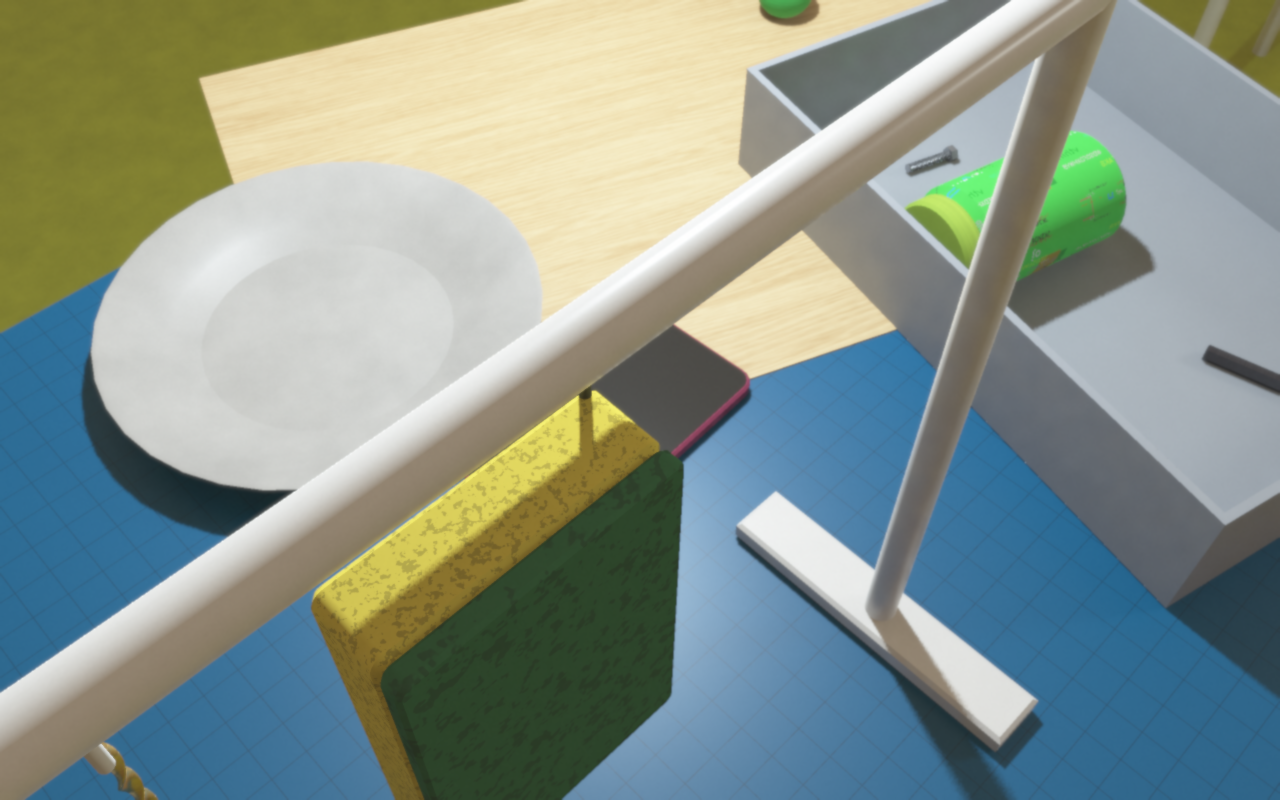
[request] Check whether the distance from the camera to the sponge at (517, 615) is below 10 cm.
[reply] No.
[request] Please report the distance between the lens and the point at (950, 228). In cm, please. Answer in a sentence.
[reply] From the look of it, the point at (950, 228) is 66.0 cm from the camera.
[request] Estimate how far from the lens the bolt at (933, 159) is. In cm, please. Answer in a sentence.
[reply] From the look of it, the bolt at (933, 159) is 78.1 cm from the camera.
